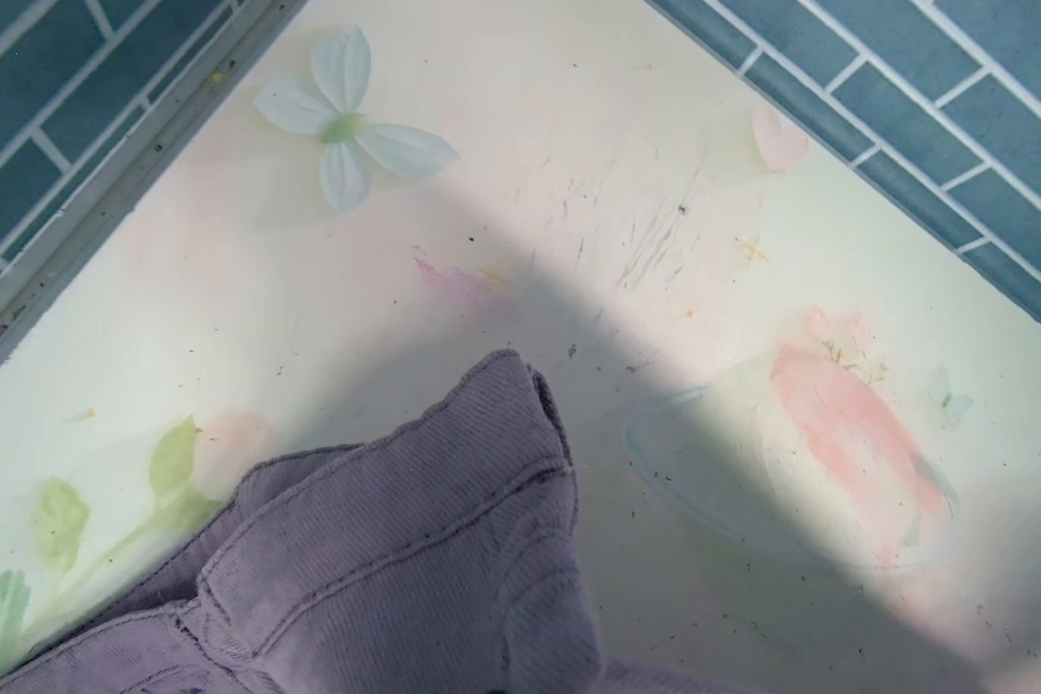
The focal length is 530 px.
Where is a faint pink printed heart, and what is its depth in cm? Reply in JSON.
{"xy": [783, 144], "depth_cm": 42.5}
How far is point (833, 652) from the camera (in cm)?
35.2
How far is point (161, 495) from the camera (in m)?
0.268
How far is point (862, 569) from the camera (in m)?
0.369
